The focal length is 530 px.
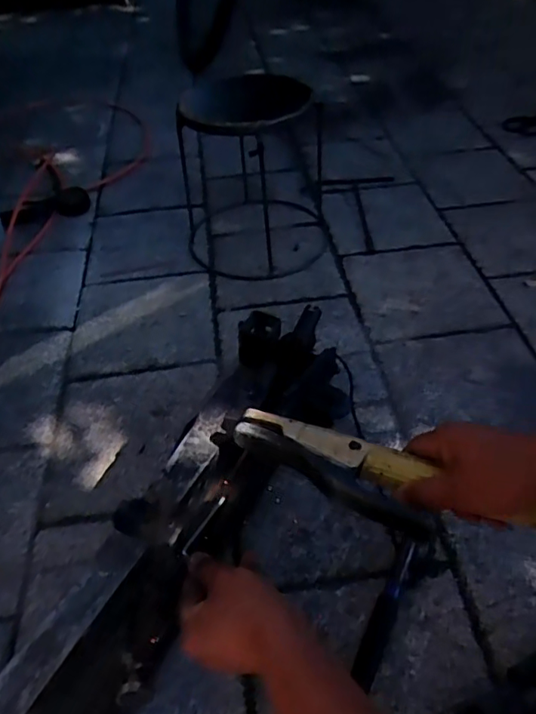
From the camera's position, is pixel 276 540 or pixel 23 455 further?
pixel 23 455

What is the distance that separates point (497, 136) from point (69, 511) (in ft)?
4.181

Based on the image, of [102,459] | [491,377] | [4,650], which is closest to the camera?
[4,650]

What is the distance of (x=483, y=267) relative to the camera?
3.210ft

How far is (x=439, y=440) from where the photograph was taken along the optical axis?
1.555 ft

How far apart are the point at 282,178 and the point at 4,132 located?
84.2 centimetres

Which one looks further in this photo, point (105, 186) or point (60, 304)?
point (105, 186)

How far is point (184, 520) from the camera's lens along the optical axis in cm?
51.9

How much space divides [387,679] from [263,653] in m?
0.223

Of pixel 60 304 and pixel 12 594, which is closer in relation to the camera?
pixel 12 594

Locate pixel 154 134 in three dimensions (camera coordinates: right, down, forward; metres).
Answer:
(-0.304, -0.594, 1.404)

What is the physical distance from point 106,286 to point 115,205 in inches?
11.71

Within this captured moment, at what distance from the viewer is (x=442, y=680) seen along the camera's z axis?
1.754 ft

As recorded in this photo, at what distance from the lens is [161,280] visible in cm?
100.2

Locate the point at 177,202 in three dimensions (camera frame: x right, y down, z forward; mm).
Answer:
(-198, -336, 1144)

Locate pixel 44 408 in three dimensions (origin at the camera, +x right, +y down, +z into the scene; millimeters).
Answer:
(-339, 78, 794)

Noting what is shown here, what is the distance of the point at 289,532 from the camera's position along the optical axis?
0.650 m

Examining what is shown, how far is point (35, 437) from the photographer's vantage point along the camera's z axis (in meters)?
0.761

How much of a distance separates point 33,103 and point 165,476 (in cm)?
139.3

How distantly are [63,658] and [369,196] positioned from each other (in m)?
1.008

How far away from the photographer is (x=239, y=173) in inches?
45.76

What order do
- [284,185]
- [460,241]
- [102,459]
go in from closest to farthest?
[102,459] → [460,241] → [284,185]

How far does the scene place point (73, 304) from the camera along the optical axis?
3.164 feet
